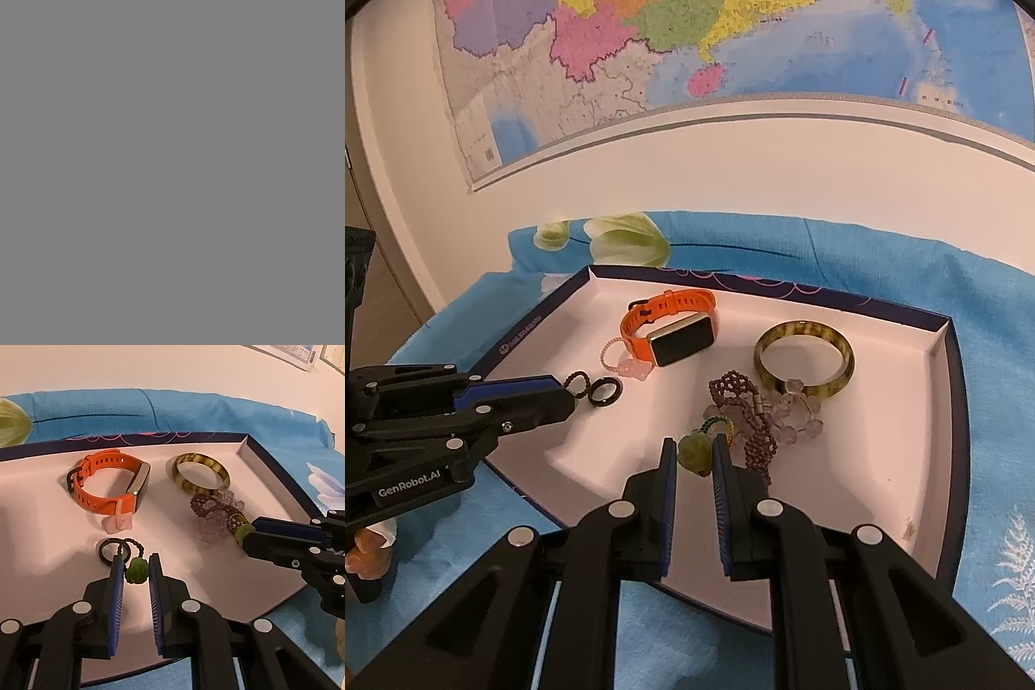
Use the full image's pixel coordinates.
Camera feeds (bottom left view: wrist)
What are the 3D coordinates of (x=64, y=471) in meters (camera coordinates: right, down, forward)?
(-0.098, -0.042, 0.195)

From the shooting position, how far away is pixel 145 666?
0.117 meters

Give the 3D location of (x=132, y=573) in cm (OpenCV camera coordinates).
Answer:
(-2.1, 3.0, 12.3)

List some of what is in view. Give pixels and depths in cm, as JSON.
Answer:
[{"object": "green bead charm", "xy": [137, 571], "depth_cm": 12.3}]

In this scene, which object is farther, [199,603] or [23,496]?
[23,496]

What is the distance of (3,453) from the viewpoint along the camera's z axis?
0.161 m

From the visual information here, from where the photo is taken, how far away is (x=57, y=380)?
0.701 ft

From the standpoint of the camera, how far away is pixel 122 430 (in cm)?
27.0

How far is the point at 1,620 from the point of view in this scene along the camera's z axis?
4.09 inches

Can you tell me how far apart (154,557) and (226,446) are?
0.204m

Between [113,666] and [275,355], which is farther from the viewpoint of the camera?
[275,355]

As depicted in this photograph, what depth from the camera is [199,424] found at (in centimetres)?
31.5

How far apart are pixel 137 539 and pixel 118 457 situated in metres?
0.083

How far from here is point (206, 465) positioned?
0.259 meters

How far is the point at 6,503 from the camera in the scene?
15.6cm

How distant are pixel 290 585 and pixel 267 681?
5.88 inches

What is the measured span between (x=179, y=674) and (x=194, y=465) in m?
0.202

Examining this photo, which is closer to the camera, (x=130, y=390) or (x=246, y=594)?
(x=246, y=594)
